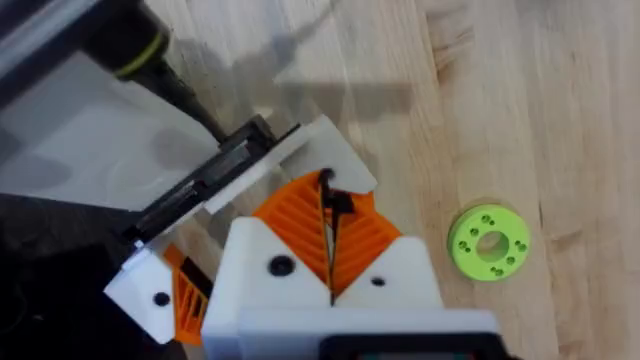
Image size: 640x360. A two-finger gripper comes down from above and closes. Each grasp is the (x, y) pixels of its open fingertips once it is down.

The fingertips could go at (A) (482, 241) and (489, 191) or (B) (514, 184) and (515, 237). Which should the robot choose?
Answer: A

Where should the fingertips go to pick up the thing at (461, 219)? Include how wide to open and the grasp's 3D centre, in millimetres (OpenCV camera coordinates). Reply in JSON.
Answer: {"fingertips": [[452, 274], [485, 238]], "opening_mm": 56, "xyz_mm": [167, 96, 424]}

